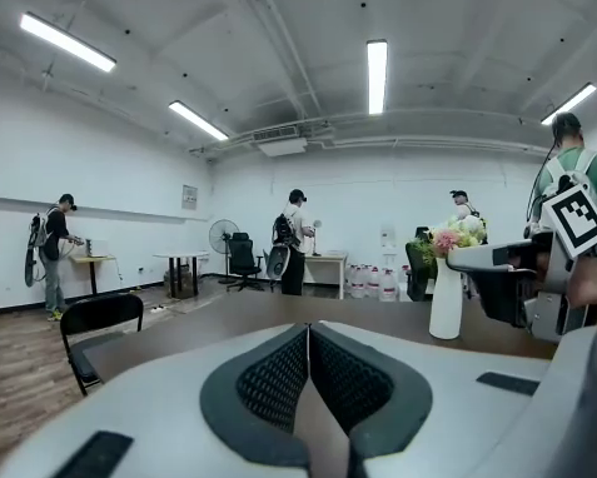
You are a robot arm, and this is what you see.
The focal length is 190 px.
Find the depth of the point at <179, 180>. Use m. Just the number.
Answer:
3.49
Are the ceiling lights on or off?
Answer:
They are on
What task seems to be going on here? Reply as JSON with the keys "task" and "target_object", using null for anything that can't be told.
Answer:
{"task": "people with backpack gear working at separate tables, possibly recording manipulation demonstrations", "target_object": null}
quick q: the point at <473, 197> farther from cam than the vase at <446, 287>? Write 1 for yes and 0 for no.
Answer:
1
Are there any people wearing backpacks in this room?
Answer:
Yes, several
